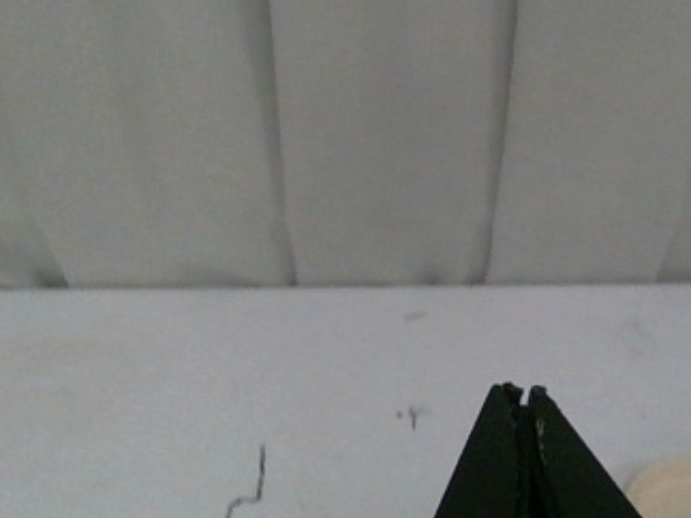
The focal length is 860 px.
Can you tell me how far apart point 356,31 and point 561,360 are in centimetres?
21.8

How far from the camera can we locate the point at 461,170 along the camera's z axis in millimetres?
469

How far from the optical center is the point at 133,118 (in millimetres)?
451

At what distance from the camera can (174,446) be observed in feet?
1.47

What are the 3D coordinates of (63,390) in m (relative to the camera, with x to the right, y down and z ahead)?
(-0.153, 0.071, 0.484)

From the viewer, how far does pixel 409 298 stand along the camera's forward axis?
0.53 meters

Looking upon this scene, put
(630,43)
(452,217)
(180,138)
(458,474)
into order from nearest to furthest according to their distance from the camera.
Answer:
(458,474), (630,43), (180,138), (452,217)

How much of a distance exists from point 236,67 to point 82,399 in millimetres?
197

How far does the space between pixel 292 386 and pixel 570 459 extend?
0.40 meters

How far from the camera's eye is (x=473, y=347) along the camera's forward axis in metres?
0.49

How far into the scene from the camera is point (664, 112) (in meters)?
0.44

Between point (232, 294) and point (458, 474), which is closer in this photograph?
point (458, 474)

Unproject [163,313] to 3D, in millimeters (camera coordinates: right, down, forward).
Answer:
(-109, 32, 530)

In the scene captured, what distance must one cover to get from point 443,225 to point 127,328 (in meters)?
0.20

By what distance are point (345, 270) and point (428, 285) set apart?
0.05m

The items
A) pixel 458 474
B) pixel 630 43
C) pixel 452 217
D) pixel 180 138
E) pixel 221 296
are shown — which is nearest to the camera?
pixel 458 474

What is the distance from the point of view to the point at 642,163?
46.1cm

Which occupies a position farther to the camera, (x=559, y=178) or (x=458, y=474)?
(x=559, y=178)

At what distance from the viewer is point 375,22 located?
1.337 ft

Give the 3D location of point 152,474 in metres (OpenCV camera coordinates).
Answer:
(-0.093, 0.105, 0.435)

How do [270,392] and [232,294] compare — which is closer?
[270,392]

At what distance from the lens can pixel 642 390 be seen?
46.1cm

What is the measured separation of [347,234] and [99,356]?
157 millimetres
